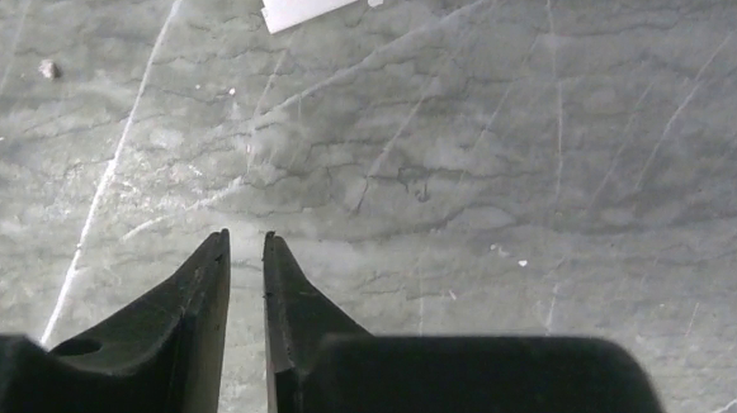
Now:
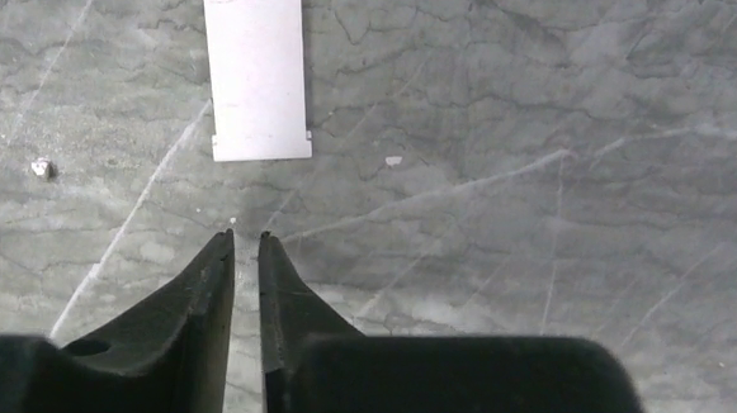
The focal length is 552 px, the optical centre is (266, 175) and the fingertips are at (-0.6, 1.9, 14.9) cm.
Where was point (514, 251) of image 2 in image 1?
[515, 78]
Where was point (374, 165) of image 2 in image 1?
[358, 9]
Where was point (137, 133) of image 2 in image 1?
[129, 18]
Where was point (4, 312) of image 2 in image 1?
[34, 225]
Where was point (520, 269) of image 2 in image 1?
[525, 97]
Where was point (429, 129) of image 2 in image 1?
out of view
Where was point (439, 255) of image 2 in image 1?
[440, 94]
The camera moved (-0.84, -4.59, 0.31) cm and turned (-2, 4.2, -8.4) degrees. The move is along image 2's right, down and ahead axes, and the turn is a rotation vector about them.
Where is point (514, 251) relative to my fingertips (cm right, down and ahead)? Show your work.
In image 1: (515, 78)
Lens distortion: small
Without the rotation = (515, 78) rotated by (2, -4.2, 8.4) degrees = (482, 95)
Parallax in y = 95 − 251 = -156 px
Pixels from centre = 95 − 175 = -80 px
Depth = (focal length × move down − pixels from centre × move ahead) ÷ parallax = (552 × (-4.59) − (-80) × 0.31) ÷ (-156) = (-2533.68 − (-24.8)) ÷ (-156) = -2508.88 ÷ (-156) = 16.1 cm
Right of the camera = (x − centre x) × depth ÷ focal length = (514 − 266) × 16.1 ÷ 552 = 7.2 cm
Down from the camera = (y − centre y) × depth ÷ focal length = (251 − 175) × 16.1 ÷ 552 = 2.2 cm
From the fingertips = (right, down, depth) − fingertips = (7.2, 2.2, 16.1) − (-0.6, 1.9, 14.9) = (7.8, 0.3, 1.2) cm
Would the fingertips close on that exact spot? no
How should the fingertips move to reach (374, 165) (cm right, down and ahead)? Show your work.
In image 1: (358, 9)
Lens distortion: small
Without the rotation = (358, 9) rotated by (2, -4.2, 8.4) degrees = (342, 2)
Parallax in y = 2 − 165 = -163 px
Pixels from centre = 2 − 175 = -173 px
Depth = (focal length × move down − pixels from centre × move ahead) ÷ parallax = (552 × (-4.59) − (-173) × 0.31) ÷ (-163) = (-2533.68 − (-53.63)) ÷ (-163) = -2480.05 ÷ (-163) = 15.2 cm
Right of the camera = (x − centre x) × depth ÷ focal length = (374 − 266) × 15.2 ÷ 552 = 3.0 cm
Down from the camera = (y − centre y) × depth ÷ focal length = (165 − 175) × 15.2 ÷ 552 = -0.3 cm
From the fingertips = (right, down, depth) − fingertips = (3.0, -0.3, 15.2) − (-0.6, 1.9, 14.9) = (3.6, -2.2, 0.3) cm
Would the fingertips close on that exact spot? no
